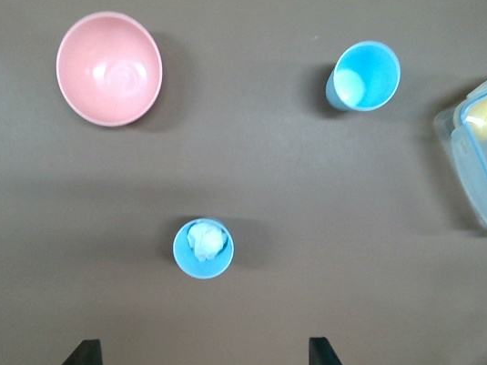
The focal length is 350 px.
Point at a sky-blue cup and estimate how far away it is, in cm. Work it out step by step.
Position in the image: (364, 80)
Endpoints: (363, 42), (363, 110)
Span in pixels = 110 - 42 = 68 px
Real span ≈ 8.5 cm
Depth = focal length · real span / span in pixels = 350 · 8.5 / 68 = 43.8 cm
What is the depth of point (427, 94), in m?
0.481
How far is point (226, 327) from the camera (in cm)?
54.7
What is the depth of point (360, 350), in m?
0.547
